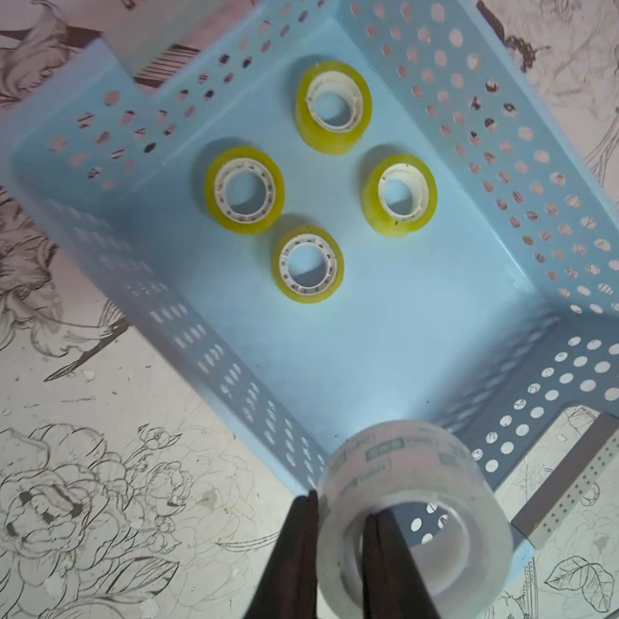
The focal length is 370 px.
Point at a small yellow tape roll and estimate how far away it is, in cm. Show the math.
Location: (332, 77)
Opposite edges: (297, 102), (371, 113)
Size in pixels = √((371 − 297)² + (113 − 102)²) = 75 px
True size ≈ 4.7 cm
Depth = focal length × true size ÷ size in pixels = 370 × 4.7 ÷ 75 = 23.2 cm
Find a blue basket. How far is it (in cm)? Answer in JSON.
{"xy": [490, 320], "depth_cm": 27.6}
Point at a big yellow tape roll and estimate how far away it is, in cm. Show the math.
Location: (244, 160)
Opposite edges: (205, 190), (284, 190)
Size in pixels = 284 − 205 = 79 px
True size ≈ 4.7 cm
Depth = focal length × true size ÷ size in pixels = 370 × 4.7 ÷ 79 = 22.0 cm
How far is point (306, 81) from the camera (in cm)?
23.0
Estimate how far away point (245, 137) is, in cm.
24.0
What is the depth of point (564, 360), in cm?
25.7
